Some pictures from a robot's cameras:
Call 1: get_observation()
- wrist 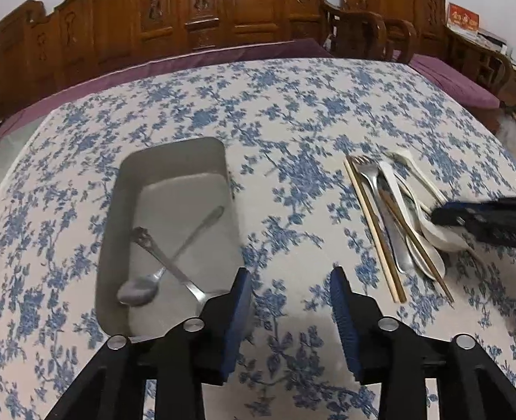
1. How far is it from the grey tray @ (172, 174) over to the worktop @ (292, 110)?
approx 231 mm
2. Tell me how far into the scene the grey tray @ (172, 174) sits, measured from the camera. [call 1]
The grey tray @ (172, 174) sits about 315 mm away.
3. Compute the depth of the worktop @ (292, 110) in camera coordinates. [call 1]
Depth: 422 mm.
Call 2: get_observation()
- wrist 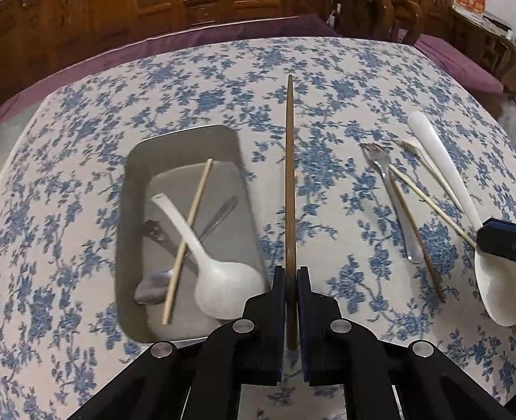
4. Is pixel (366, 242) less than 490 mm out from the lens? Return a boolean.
true
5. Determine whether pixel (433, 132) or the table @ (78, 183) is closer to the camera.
That would be pixel (433, 132).
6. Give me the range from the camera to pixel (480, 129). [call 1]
About 402 mm from the camera.
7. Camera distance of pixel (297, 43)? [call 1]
Its depth is about 1041 mm.
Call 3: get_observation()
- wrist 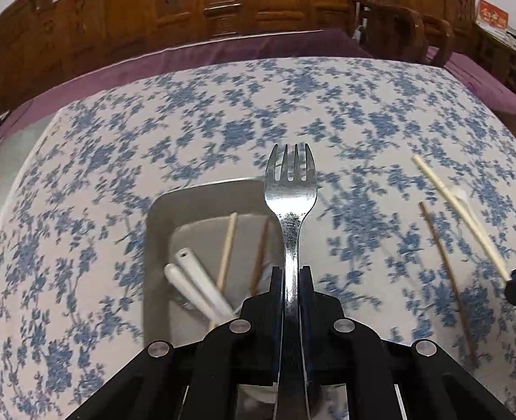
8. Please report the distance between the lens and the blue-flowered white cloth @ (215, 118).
Around 398 mm.
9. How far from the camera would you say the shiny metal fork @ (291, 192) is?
The depth is 138 mm.
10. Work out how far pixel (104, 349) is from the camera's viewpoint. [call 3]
That's 207 mm.
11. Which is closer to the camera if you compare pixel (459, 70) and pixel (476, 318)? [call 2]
I'd say pixel (476, 318).
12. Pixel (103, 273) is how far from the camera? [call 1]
Looks like 189 mm.
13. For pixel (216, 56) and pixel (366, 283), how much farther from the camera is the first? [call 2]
Just about 270 mm.
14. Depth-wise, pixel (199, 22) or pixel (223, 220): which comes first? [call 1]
Pixel (223, 220) is nearer the lens.
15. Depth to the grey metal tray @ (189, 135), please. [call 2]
I'd estimate 279 mm.
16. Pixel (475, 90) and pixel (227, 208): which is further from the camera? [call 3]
Pixel (475, 90) is further.
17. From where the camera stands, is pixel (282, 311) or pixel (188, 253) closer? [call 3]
Going with pixel (282, 311).
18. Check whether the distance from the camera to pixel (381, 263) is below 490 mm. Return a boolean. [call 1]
true
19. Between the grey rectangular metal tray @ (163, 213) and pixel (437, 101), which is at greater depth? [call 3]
The farther one is pixel (437, 101).
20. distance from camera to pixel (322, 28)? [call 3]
I'd say 969 mm.
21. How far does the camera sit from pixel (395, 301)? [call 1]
Roughly 207 mm from the viewpoint.
